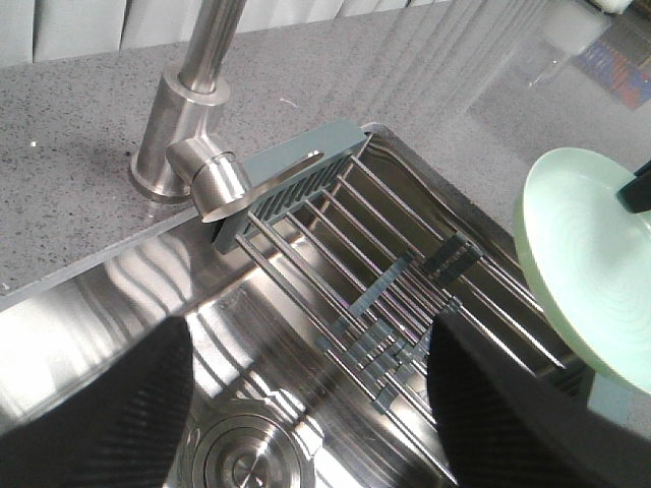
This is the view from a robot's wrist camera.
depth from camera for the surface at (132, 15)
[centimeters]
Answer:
~45 cm
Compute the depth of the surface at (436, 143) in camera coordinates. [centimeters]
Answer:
~63 cm
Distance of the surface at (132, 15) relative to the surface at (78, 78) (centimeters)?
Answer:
~8 cm
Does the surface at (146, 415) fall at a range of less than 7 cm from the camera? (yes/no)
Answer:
No
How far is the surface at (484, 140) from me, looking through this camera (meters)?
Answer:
~0.69 m
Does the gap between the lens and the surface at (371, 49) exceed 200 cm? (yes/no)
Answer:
No
